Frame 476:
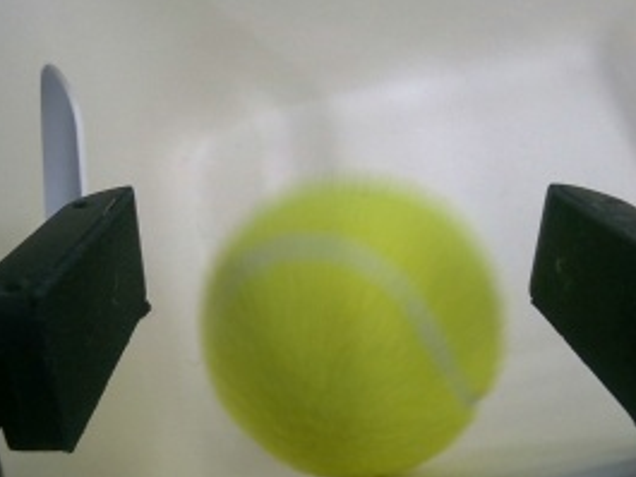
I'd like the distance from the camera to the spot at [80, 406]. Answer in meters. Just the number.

0.075

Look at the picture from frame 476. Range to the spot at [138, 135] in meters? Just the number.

0.216

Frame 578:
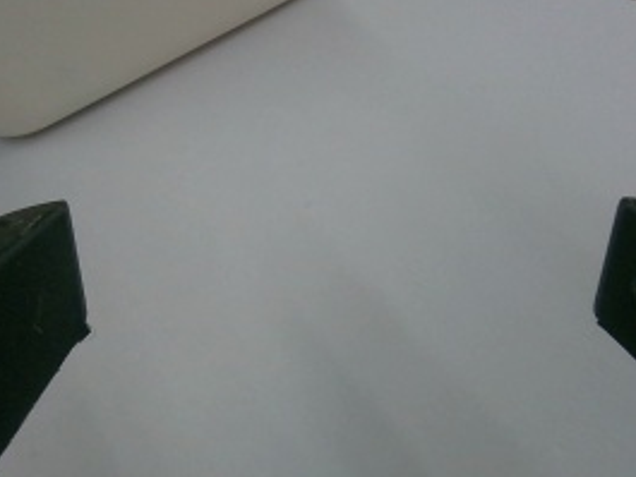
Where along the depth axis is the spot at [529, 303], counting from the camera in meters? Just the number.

0.207

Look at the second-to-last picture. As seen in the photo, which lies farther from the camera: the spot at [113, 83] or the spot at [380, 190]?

spot at [380, 190]

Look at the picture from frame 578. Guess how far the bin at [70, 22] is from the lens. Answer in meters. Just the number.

0.241

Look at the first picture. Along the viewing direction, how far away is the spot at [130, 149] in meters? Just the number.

0.210

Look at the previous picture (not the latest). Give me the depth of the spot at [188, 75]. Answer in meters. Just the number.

0.225

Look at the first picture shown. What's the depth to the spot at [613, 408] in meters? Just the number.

0.209

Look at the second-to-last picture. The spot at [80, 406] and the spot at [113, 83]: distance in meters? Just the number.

0.149

